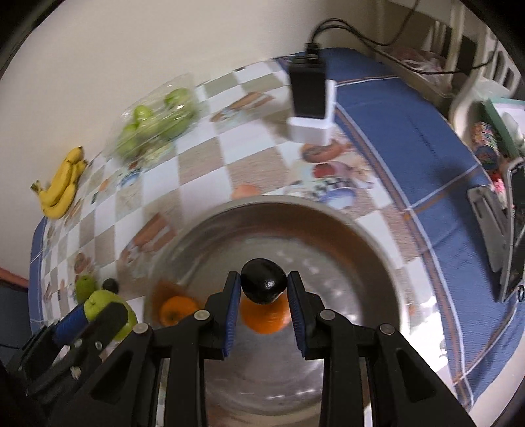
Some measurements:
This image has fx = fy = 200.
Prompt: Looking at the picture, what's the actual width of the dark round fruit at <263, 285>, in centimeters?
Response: about 2.8cm

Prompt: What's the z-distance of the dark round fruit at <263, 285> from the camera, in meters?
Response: about 0.113m

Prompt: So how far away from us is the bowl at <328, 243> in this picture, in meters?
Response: about 0.169m

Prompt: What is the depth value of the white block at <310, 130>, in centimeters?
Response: about 20.2cm

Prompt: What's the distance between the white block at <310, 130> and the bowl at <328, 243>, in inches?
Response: about 5.0in

